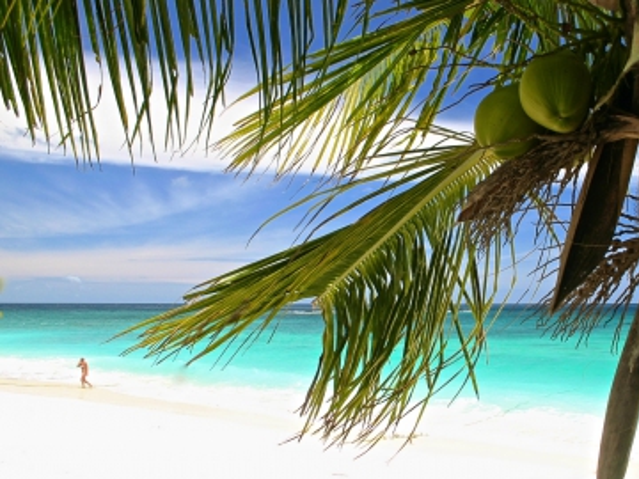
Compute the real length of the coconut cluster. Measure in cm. 39
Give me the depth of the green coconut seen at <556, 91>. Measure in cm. 330
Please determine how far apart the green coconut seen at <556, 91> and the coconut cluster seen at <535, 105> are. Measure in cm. 8
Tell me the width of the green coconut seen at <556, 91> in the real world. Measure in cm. 20
